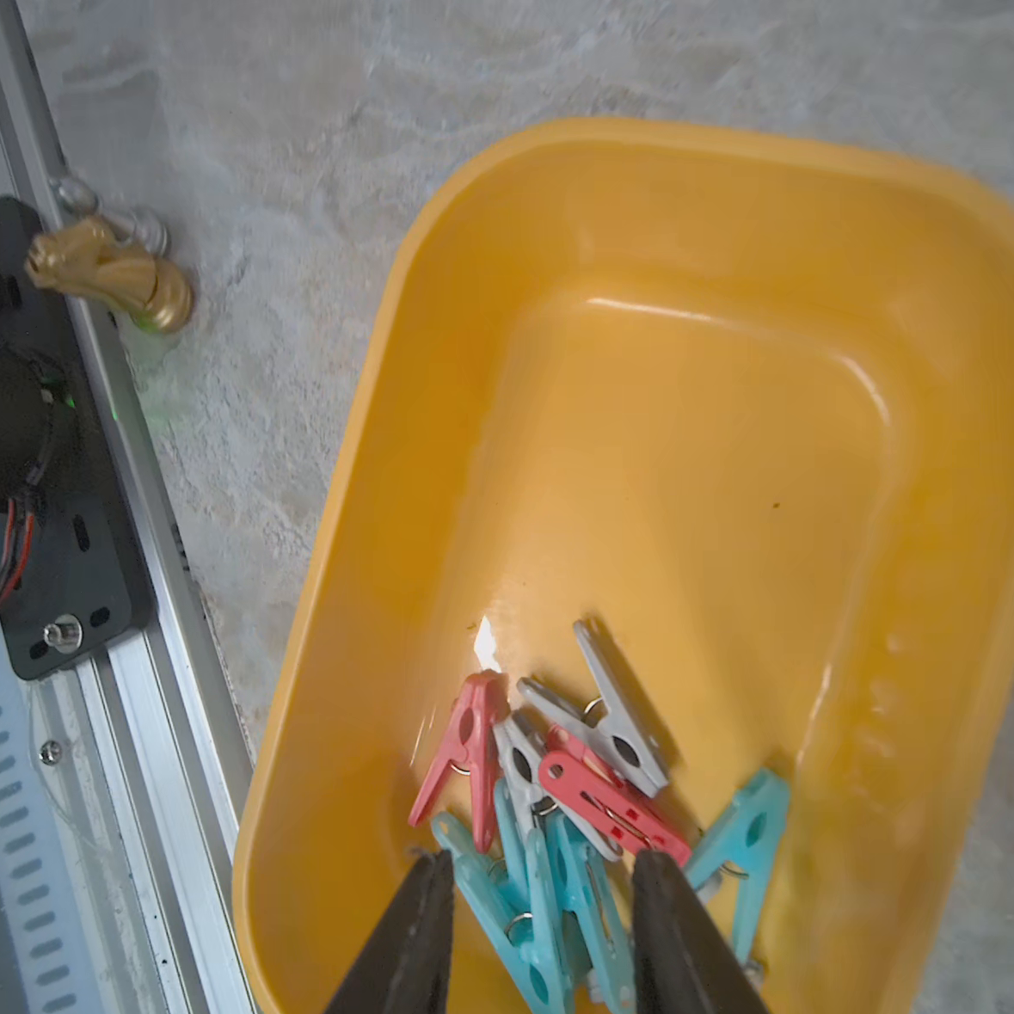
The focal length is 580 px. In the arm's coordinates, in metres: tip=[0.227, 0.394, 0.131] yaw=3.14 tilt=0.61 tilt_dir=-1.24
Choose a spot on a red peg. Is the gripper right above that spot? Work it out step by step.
Red peg: pixel (614, 808)
Spot straight below the gripper: (611, 747)
Error right in the image: about 0.001 m
Error up in the image: about -0.017 m
Image right, in the arm's axes = (cos(yaw), sin(yaw)) = (cos(3.14), sin(3.14)) = (-1.000, 0.002)
Image up, in the arm's axes = (-sin(yaw), cos(yaw)) = (-0.002, -1.000)
Move = error right * image right + error up * image up = 0.001 * (-1.000, 0.002) + (-0.017) * (-0.002, -1.000) = (-0.001, 0.017) m
New position = tip + move = (0.227, 0.394) + (-0.001, 0.017) = (0.226, 0.411) m
Distance to move = sqrt((-0.001)^2 + 0.017^2) = 0.017 m
Lined up (within 0.02 m)? 0.017 < 0.02, so yes
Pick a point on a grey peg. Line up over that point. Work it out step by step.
Grey peg: pixel (614, 716)
Spot straight below the gripper: (611, 747)
Error right in the image: about 0.001 m
Error up in the image: about 0.009 m
Image right, in the arm's axes = (cos(yaw), sin(yaw)) = (cos(3.14), sin(3.14)) = (-1.000, 0.002)
Image up, in the arm's axes = (-sin(yaw), cos(yaw)) = (-0.002, -1.000)
Move = error right * image right + error up * image up = 0.001 * (-1.000, 0.002) + 0.009 * (-0.002, -1.000) = (-0.001, -0.009) m
New position = tip + move = (0.227, 0.394) + (-0.001, -0.009) = (0.226, 0.385) m
Distance to move = sqrt((-0.001)^2 + (-0.009)^2) = 0.009 m
Lined up to begin with (within 0.02 m)? 0.009 < 0.02, so yes
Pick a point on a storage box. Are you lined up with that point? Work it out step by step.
Storage box: pixel (1009, 429)
Spot straight below the gripper: (611, 747)
Error right in the image: about 0.098 m
Error up in the image: about 0.080 m
Image right, in the arm's axes = (cos(yaw), sin(yaw)) = (cos(3.14), sin(3.14)) = (-1.000, 0.002)
Image up, in the arm's axes = (-sin(yaw), cos(yaw)) = (-0.002, -1.000)
Move = error right * image right + error up * image up = 0.098 * (-1.000, 0.002) + 0.080 * (-0.002, -1.000) = (-0.098, -0.080) m
New position = tip + move = (0.227, 0.394) + (-0.098, -0.080) = (0.129, 0.314) m
Distance to move = sqrt((-0.098)^2 + (-0.080)^2) = 0.127 m
Lined up (within 0.02 m)? 0.127 >= 0.02, so no
